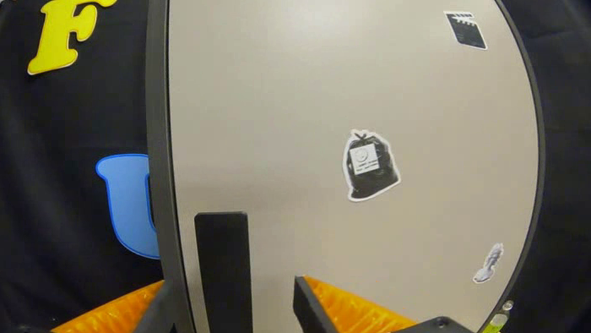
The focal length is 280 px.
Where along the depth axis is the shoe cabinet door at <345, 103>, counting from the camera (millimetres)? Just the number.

180

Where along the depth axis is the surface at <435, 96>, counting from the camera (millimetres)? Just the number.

189

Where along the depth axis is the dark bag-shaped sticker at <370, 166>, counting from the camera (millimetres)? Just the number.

185

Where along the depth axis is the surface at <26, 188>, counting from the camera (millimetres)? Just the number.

448

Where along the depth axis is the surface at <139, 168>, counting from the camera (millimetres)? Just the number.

526

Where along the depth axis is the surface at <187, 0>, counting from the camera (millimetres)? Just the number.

161

